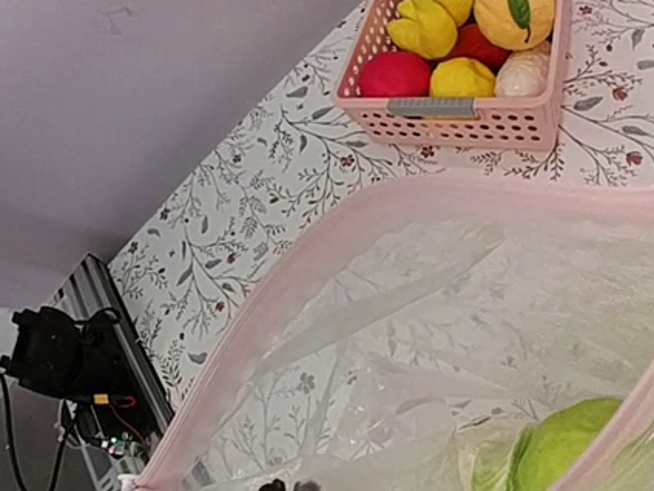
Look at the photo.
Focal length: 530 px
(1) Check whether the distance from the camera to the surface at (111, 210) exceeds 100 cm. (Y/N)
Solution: N.
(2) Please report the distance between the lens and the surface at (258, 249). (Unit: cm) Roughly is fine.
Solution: Estimated at 56 cm.
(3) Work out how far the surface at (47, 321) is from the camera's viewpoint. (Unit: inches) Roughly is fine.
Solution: Approximately 19 in.
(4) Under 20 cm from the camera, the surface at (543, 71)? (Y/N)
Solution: N.
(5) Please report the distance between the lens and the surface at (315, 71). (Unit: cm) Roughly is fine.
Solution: Estimated at 66 cm.
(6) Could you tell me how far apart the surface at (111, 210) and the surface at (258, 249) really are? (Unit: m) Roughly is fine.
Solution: Roughly 0.27 m in a straight line.
